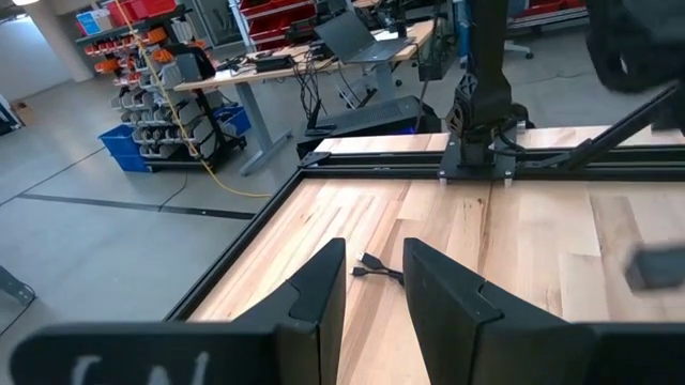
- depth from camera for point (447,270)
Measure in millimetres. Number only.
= 81
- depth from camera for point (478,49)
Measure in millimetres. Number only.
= 480
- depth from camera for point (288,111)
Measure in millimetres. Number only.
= 3878
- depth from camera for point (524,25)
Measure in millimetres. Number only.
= 3633
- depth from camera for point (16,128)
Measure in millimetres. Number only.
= 5534
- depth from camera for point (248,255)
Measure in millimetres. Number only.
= 603
